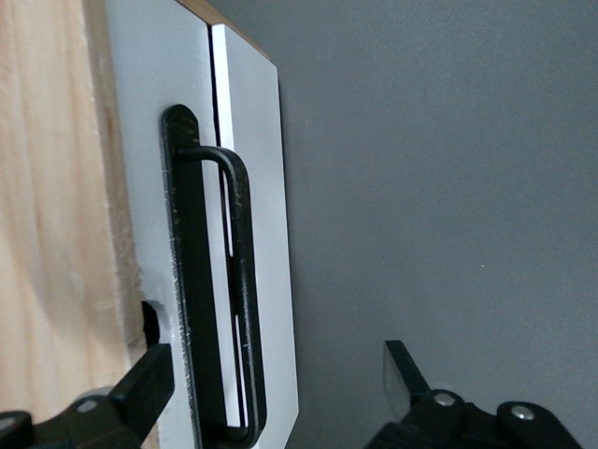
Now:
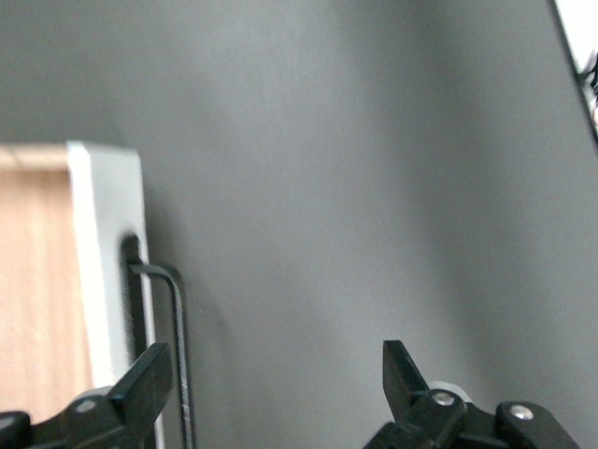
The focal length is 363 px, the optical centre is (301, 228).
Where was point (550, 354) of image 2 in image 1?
out of view
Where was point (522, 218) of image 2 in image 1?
out of view
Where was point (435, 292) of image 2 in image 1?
out of view
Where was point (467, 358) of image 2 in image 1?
out of view
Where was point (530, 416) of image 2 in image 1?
on the gripper
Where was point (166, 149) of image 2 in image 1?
[468, 56]
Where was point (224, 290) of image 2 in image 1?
[521, 246]
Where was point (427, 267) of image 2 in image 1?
out of view
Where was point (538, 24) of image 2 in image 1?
out of view
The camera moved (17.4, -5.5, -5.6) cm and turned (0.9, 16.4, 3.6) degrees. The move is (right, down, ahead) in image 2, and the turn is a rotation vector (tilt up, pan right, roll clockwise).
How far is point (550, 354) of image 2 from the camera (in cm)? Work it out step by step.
Same point in image 1: out of view, so can't triangulate
Estimated depth ≈ 41.9 cm
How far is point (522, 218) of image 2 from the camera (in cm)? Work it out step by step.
Same point in image 1: out of view, so can't triangulate
Estimated depth ≈ 39.3 cm
